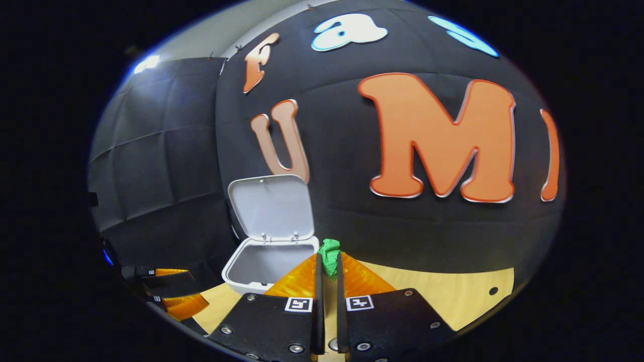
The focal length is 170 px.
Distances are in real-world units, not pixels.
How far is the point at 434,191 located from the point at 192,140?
0.96 m

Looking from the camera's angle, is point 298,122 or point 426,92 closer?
point 426,92

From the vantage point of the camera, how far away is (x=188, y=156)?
1.842ft

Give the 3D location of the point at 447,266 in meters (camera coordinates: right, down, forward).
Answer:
(0.379, 0.280, 0.320)

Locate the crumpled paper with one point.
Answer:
(329, 256)

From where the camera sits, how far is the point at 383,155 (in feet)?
1.13

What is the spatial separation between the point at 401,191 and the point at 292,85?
45.4 cm

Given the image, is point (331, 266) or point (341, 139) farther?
point (341, 139)

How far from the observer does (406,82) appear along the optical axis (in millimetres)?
240

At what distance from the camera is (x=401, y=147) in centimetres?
31.2

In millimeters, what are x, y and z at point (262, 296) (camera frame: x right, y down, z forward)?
(-34, 72, 66)

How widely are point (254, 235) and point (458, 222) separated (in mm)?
524

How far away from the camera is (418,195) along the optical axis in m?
0.33

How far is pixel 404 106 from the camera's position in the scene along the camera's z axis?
269mm

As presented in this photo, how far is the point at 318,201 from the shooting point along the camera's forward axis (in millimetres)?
486

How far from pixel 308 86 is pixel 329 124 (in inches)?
5.83

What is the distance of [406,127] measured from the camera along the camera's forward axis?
0.942 feet

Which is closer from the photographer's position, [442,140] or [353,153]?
[442,140]

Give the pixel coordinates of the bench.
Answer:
[443,297]

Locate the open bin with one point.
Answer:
(252, 266)
